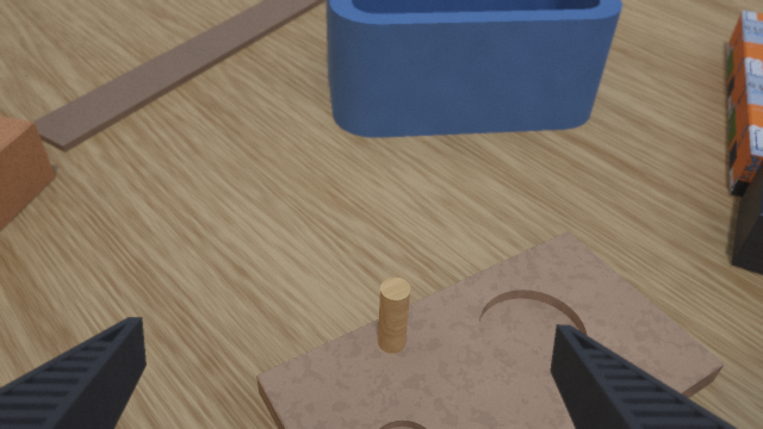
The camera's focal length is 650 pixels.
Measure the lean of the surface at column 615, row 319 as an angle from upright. 90°
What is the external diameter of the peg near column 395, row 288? 0.8 centimeters
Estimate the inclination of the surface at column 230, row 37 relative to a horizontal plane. 0°
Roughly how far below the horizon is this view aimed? 42°
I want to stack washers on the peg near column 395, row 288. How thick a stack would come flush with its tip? 2.4 centimeters
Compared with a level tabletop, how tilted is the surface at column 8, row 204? 90°
